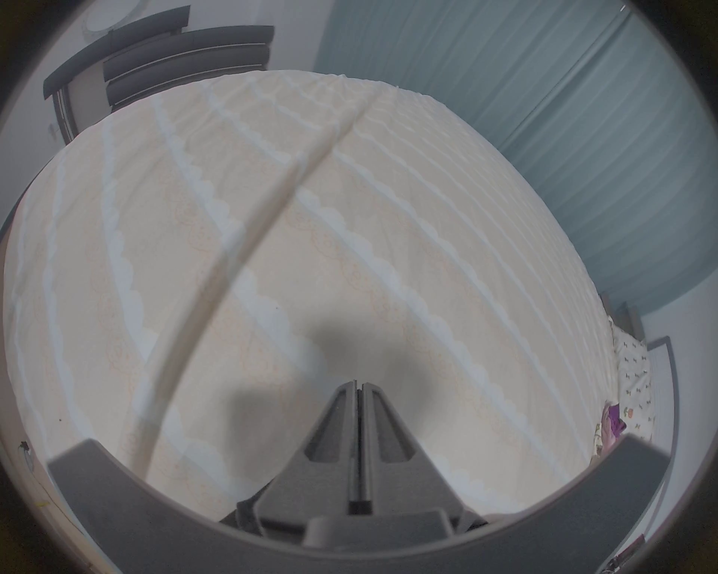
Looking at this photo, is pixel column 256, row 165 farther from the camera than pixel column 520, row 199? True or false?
False.
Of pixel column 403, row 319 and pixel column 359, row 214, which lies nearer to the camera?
Pixel column 403, row 319.
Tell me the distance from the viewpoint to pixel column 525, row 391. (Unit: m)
0.147 meters.
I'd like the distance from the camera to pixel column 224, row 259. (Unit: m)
0.101 meters.
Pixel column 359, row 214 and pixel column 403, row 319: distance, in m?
0.089 meters.
